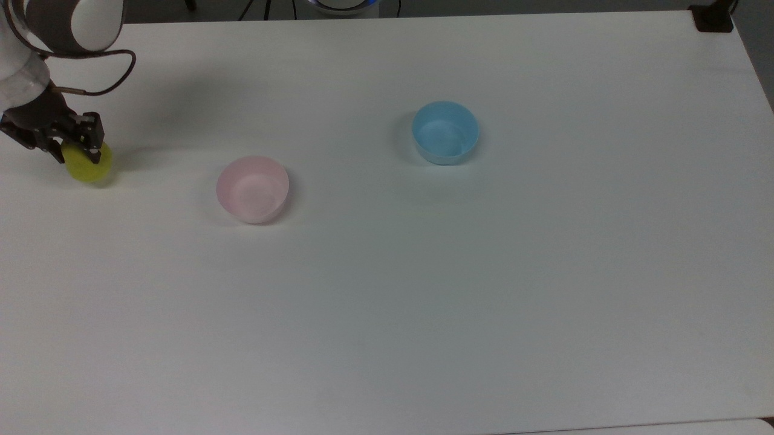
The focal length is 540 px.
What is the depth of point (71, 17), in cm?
59.4
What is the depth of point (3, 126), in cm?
77.5
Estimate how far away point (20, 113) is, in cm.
71.2
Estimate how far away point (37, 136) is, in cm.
79.2
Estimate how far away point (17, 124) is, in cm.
73.7
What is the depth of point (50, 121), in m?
0.743
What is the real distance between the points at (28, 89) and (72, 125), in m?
0.101
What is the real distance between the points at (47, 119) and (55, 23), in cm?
19.5
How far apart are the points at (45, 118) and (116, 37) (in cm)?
18.2
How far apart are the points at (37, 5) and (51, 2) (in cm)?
1.9
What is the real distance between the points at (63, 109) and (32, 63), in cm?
9.1
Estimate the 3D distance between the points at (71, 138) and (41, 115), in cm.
7.3
